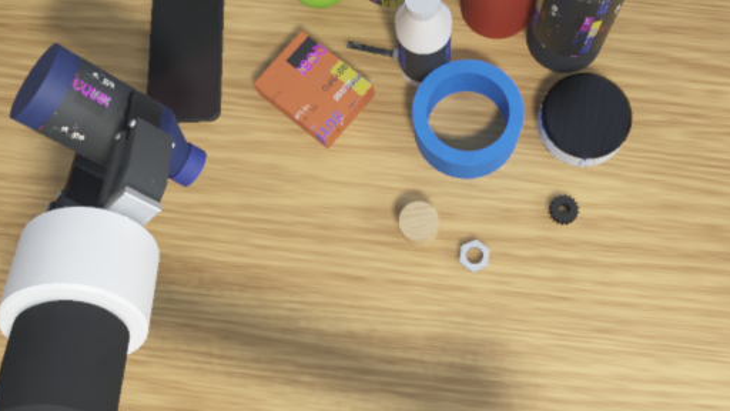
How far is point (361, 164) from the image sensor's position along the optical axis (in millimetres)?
783

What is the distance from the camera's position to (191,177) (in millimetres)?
585

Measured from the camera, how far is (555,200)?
0.745m

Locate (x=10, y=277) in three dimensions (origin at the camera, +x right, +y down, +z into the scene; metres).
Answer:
(-0.190, 0.038, 0.449)

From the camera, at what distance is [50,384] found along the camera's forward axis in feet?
1.316

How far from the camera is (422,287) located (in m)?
0.751

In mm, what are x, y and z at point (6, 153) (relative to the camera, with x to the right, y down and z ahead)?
(-350, -51, 816)

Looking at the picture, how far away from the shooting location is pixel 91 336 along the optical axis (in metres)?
0.426

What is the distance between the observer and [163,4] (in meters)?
0.829

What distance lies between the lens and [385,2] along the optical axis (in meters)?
0.802

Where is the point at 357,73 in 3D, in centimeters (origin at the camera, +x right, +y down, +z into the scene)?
(-0.7, -12.6, 77.2)

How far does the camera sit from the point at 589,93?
2.438 feet
